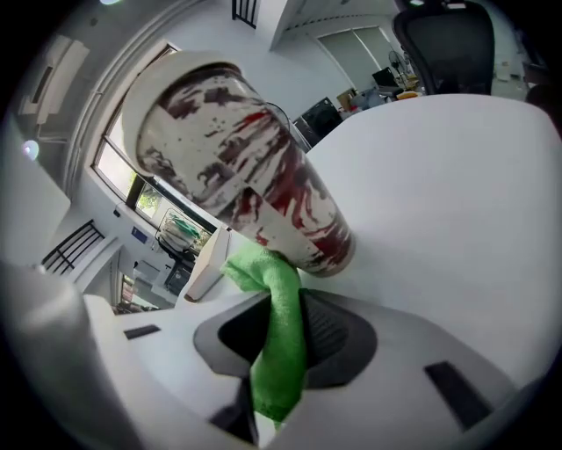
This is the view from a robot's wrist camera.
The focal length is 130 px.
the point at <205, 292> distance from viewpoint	11.4 inches
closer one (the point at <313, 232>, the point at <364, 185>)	the point at <313, 232>
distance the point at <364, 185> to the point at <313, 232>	5.2 inches
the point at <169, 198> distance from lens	97.2 inches
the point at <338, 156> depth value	10.9 inches
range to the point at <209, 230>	120.9 inches
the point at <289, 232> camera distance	3.8 inches
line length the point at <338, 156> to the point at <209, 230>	137.2 inches
